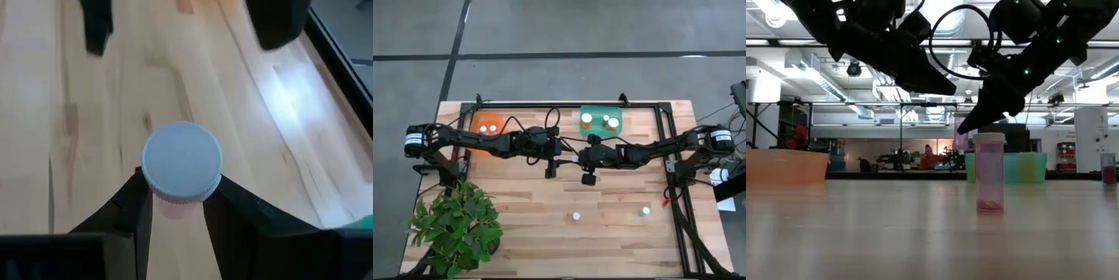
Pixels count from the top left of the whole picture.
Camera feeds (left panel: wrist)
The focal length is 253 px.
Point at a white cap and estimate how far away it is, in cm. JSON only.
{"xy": [182, 162], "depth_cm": 7.9}
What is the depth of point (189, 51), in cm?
29.4
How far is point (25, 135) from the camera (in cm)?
19.8
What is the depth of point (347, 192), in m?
0.252
